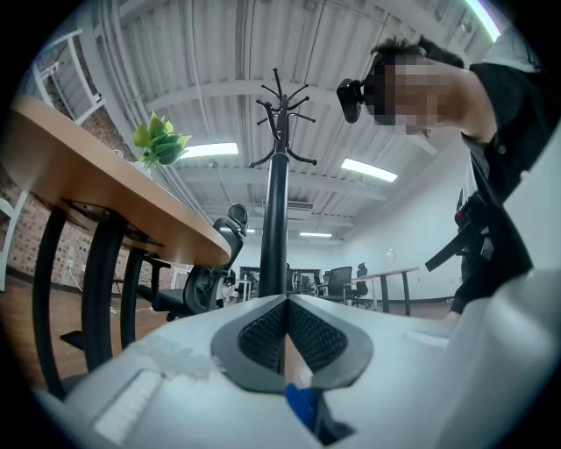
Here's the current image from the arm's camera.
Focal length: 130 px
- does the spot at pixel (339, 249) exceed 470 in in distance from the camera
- no
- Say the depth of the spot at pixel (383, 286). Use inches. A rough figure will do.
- 64 in or so.
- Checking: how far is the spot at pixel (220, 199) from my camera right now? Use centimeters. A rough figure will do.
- Its depth is about 375 cm.
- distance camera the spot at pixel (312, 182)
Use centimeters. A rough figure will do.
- I'd estimate 288 cm.
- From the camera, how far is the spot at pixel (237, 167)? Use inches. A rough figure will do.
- 108 in.
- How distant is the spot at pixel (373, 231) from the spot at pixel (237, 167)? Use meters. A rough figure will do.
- Approximately 4.06 m.
